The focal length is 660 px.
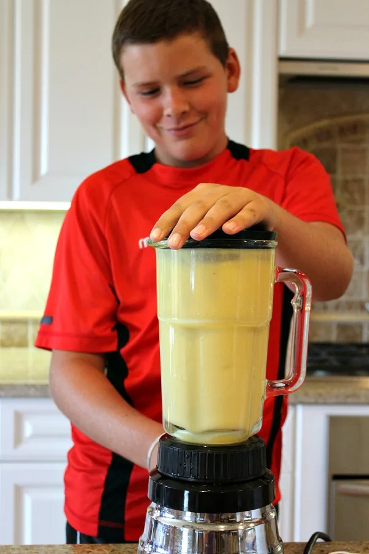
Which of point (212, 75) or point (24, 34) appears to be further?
point (24, 34)

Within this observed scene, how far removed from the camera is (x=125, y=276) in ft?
3.41

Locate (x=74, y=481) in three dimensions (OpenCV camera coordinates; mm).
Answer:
(-179, 332, 1077)

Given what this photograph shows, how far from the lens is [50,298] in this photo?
42.9 inches

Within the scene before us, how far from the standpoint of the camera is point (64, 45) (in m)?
1.96

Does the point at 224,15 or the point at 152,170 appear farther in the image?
the point at 224,15

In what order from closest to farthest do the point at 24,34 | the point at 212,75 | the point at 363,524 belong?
the point at 212,75, the point at 363,524, the point at 24,34

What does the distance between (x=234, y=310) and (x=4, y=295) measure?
189 cm

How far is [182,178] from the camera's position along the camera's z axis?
1.09 metres

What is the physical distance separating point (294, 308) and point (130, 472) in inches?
20.7

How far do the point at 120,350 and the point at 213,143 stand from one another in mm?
364

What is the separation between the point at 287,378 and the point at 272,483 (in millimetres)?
101

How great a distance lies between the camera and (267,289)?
1.88 ft

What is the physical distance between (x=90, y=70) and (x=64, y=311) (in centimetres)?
115

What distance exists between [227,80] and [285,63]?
103 cm

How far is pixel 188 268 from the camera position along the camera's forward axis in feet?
1.80

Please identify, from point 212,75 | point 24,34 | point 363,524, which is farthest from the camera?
point 24,34

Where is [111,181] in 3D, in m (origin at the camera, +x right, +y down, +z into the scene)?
(-0.12, -0.16, 1.10)

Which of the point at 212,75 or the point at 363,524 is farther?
the point at 363,524

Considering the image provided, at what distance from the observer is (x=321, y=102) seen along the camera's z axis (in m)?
2.30

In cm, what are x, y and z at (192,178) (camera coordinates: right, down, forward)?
(1, -16, 110)

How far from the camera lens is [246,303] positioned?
55 centimetres

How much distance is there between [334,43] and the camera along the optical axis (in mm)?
2000
